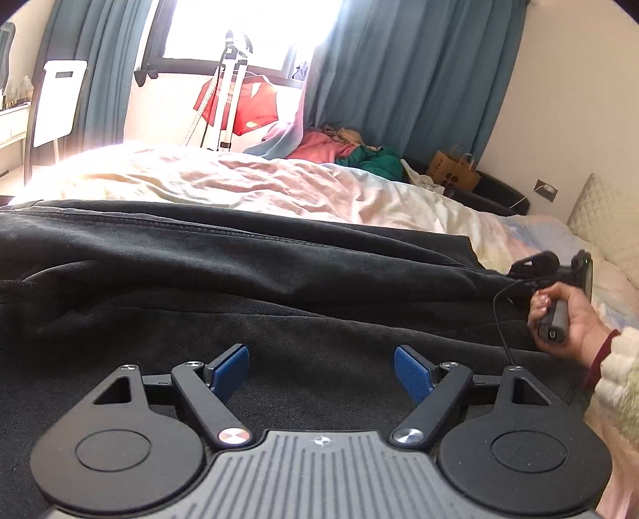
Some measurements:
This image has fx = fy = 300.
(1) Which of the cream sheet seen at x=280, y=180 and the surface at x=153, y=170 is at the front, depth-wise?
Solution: the surface at x=153, y=170
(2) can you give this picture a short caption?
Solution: a gripper hovers over dark denim-like fabric spread on a bed while a hand holds a device off to the side.
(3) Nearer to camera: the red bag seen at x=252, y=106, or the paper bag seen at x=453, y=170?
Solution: the red bag
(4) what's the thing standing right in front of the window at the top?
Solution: it's a pale tripod-like stand.
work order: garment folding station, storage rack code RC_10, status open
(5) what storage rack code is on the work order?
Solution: the storage rack code is RC_10.
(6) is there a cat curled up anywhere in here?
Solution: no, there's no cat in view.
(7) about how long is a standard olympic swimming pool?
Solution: an olympic pool is 50 metres long.
